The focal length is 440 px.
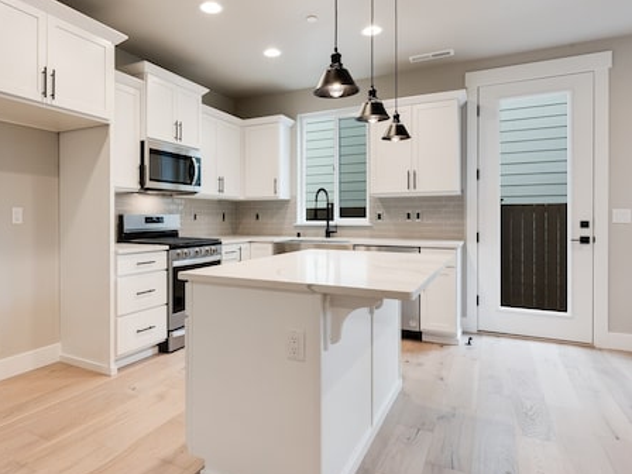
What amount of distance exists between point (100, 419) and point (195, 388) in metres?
0.97

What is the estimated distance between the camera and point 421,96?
444 centimetres

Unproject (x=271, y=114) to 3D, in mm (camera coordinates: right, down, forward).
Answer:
(-583, -1560, 5515)

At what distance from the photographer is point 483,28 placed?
3805mm

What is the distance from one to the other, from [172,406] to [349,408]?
1.24 m

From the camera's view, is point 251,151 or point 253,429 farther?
point 251,151

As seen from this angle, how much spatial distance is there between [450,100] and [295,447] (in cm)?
368

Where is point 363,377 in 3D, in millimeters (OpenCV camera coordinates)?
(217, 676, 2166)

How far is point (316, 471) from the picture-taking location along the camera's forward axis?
163cm

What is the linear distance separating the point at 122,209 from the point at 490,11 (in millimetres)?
3421

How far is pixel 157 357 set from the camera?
3494mm

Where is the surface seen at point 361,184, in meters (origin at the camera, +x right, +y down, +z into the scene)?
(0.51, -0.62, 5.16)

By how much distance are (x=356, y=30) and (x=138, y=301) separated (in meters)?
2.85

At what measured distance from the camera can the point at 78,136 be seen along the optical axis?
312cm

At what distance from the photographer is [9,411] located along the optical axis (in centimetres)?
240

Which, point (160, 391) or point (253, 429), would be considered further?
point (160, 391)

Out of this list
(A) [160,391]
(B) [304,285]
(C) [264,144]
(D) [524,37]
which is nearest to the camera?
(B) [304,285]

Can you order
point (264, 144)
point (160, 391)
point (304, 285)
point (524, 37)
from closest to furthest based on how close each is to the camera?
point (304, 285) < point (160, 391) < point (524, 37) < point (264, 144)

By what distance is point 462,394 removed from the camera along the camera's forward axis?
3007 mm

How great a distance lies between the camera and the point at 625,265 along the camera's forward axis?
4.19 meters

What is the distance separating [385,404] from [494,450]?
58 centimetres

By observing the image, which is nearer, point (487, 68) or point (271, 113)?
point (487, 68)

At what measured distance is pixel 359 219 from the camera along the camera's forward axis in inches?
203
